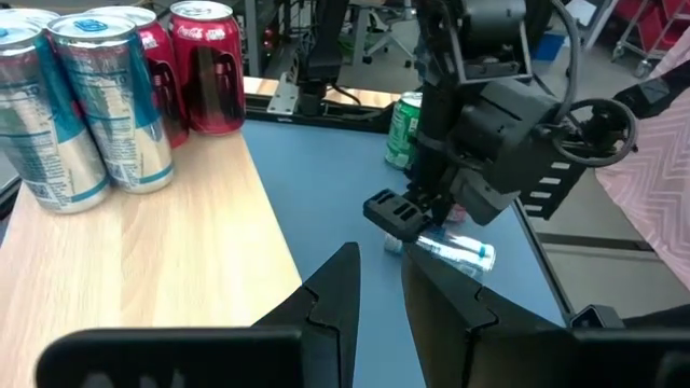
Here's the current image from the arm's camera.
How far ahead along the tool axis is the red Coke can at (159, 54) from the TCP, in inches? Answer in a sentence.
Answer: Along where the gripper points, the separation between its tips and the red Coke can at (159, 54) is 8.4 inches.
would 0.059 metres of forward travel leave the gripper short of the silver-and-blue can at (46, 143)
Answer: Yes
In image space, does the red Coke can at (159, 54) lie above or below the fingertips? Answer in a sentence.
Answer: In the 2D image, the red Coke can at (159, 54) is above the fingertips.
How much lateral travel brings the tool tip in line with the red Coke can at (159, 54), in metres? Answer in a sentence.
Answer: The left/right displacement of the red Coke can at (159, 54) relative to the tool tip is 0.169 metres left.
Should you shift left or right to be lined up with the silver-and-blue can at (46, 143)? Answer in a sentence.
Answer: For alignment with the silver-and-blue can at (46, 143), the direction of travel is left.
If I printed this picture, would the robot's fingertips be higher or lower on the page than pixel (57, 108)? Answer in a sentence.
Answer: In the picture, the robot's fingertips appear lower than pixel (57, 108).
